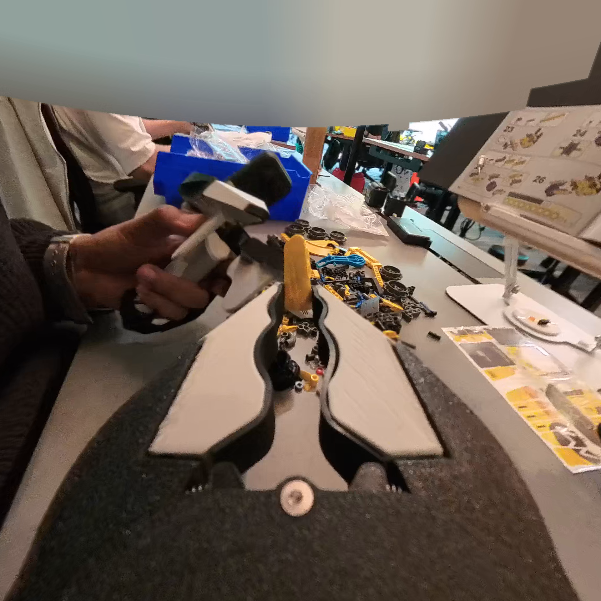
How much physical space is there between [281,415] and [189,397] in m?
0.173

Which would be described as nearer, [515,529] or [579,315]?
[515,529]

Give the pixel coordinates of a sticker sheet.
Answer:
(516, 391)

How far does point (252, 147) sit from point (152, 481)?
0.784 meters

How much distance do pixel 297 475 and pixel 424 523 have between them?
169 mm

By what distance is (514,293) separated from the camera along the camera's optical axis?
1.574ft

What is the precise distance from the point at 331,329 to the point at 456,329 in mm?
349

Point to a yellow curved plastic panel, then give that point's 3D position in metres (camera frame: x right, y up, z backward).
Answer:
(296, 265), at (-0.002, 0.017, -0.143)

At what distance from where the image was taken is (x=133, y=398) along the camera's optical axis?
0.249 ft

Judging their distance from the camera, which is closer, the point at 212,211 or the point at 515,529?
the point at 515,529

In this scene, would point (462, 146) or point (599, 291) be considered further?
point (599, 291)

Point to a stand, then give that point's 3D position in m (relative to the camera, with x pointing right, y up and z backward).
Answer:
(511, 269), at (0.328, 0.047, -0.448)

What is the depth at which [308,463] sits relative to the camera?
203mm

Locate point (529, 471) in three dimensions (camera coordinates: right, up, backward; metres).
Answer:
(0.186, -0.140, -0.225)

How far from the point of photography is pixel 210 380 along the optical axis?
0.080m

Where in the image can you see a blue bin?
(187, 169)

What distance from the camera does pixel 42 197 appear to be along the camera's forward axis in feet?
2.785

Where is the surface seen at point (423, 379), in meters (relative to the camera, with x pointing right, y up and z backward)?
(0.035, -0.023, -0.081)

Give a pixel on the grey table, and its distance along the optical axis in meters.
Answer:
(109, 362), 0.249 meters

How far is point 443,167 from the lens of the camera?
0.473 m

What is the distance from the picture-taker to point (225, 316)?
33.0 centimetres

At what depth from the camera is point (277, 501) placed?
1.96 inches
